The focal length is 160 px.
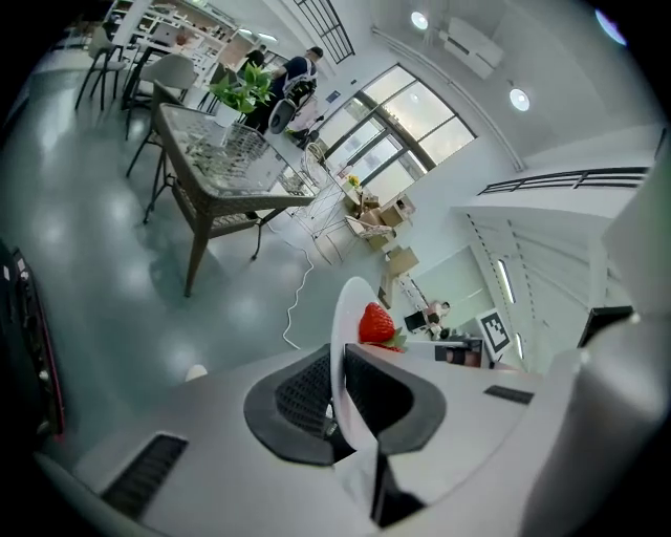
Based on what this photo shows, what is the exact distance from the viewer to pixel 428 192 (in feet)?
12.69

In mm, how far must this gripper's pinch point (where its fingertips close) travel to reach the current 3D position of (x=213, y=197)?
419

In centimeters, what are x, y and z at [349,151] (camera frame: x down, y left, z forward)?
(-366.6, -38.7, 431.4)

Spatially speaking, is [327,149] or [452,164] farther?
[327,149]

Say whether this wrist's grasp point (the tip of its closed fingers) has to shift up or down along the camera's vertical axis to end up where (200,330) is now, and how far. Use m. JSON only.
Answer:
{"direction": "down", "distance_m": 0.253}

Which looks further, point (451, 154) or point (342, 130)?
point (342, 130)

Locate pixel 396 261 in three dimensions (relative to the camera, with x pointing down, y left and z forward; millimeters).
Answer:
(-196, -1780, 4572)

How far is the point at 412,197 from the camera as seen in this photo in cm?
403.6

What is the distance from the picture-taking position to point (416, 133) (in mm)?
3607

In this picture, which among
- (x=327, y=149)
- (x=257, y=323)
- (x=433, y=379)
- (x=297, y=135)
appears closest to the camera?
(x=433, y=379)

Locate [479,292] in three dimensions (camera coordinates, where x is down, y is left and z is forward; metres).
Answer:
(0.801, -4.762, 4.233)

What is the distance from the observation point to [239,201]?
379mm

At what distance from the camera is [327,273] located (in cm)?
175.4

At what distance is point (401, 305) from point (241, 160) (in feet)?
13.48

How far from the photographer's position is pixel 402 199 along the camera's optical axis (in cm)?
374.2

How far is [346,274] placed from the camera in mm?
2081

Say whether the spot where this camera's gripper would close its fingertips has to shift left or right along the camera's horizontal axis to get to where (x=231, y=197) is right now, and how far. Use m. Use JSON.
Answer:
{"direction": "left", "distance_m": 0.281}

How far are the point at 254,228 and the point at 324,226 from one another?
1.25 metres

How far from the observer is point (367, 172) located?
4474mm

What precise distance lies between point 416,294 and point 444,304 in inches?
43.01

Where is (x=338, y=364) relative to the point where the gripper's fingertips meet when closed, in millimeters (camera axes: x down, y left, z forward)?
(11, 7, -13)

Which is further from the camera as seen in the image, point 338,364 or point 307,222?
point 307,222

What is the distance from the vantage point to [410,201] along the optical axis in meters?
3.78

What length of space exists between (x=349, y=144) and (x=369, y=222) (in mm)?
2834

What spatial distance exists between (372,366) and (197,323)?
91.0cm

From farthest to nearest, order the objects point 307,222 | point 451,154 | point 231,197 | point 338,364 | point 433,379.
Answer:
point 451,154 → point 307,222 → point 231,197 → point 338,364 → point 433,379

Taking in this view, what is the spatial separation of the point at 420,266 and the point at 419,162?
3222mm
